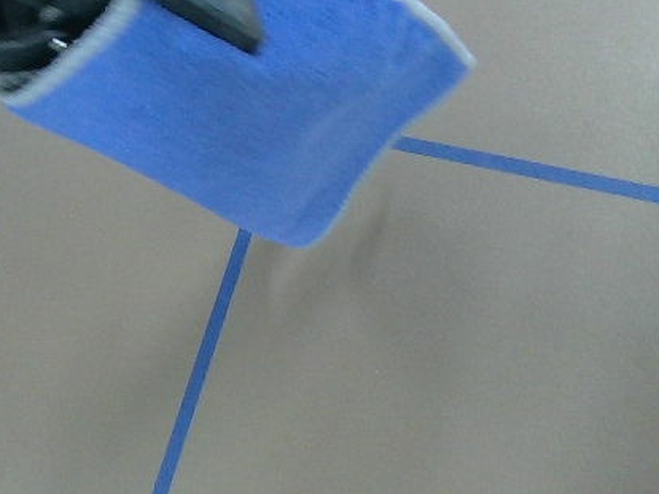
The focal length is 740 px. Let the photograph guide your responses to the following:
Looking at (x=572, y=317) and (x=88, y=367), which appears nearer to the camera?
(x=572, y=317)

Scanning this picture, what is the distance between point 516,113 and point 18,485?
40.3 centimetres

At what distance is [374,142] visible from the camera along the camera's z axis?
1.187 ft

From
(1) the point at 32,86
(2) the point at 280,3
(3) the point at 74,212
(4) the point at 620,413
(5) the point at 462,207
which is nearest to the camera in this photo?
(1) the point at 32,86

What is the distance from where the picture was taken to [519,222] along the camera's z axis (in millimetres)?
462

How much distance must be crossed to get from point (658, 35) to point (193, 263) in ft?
1.089

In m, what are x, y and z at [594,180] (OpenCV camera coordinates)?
(0.162, -0.041, 0.461)

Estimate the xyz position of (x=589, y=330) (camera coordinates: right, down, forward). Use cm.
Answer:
(15.2, 4.9, 44.2)

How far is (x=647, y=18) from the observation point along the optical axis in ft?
1.571

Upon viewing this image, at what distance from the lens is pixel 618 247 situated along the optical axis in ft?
1.476

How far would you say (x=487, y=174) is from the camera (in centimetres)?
47.2

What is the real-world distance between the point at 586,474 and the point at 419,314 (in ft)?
0.422

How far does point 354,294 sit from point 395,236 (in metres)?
0.045

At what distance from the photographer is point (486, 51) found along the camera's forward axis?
490mm

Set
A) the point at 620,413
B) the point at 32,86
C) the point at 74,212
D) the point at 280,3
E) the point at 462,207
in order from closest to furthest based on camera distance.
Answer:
the point at 32,86 → the point at 280,3 → the point at 620,413 → the point at 462,207 → the point at 74,212

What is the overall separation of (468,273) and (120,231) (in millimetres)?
236

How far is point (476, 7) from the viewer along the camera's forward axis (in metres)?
0.499

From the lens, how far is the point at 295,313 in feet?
1.545

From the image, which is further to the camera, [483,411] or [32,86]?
[483,411]

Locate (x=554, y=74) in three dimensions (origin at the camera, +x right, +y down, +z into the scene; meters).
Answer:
(0.144, -0.111, 0.480)

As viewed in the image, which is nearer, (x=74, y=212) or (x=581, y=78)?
(x=581, y=78)

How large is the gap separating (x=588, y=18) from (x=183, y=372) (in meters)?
0.348

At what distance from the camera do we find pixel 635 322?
439 mm
